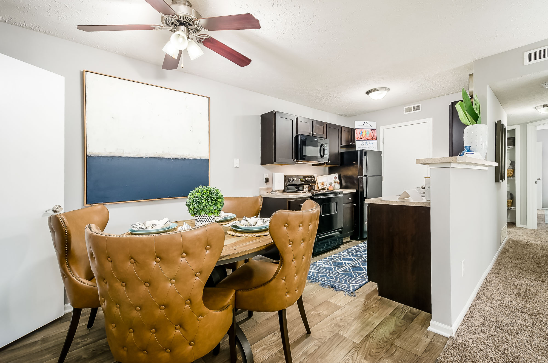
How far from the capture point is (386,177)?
491cm

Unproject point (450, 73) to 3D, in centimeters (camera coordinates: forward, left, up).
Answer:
(310, -228, 140)

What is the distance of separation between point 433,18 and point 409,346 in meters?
2.58

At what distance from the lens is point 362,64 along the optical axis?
287cm

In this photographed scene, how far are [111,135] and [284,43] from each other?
2.01 m

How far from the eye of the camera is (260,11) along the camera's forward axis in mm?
1937

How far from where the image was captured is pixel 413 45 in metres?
2.44

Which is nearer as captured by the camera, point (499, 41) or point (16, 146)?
point (16, 146)

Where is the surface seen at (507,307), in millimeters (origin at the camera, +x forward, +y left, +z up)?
(2098, -2042, -1102)

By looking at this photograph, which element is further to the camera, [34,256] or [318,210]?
[34,256]

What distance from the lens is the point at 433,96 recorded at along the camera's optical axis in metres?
4.07

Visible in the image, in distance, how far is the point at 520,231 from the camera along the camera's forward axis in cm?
473

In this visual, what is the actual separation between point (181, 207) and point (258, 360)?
2.02 metres

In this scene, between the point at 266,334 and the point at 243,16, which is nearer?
the point at 243,16

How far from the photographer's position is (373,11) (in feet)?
6.34

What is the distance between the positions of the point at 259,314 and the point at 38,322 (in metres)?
1.75

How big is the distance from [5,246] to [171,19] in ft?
6.73

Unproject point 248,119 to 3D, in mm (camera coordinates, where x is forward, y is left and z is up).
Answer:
(3715, 402, 957)

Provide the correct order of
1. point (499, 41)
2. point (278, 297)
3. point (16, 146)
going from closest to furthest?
point (278, 297) < point (16, 146) < point (499, 41)

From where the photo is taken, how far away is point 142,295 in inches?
36.8

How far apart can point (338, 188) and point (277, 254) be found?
7.69 ft

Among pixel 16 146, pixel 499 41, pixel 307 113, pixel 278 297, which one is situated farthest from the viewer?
pixel 307 113

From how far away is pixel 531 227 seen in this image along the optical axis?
493cm
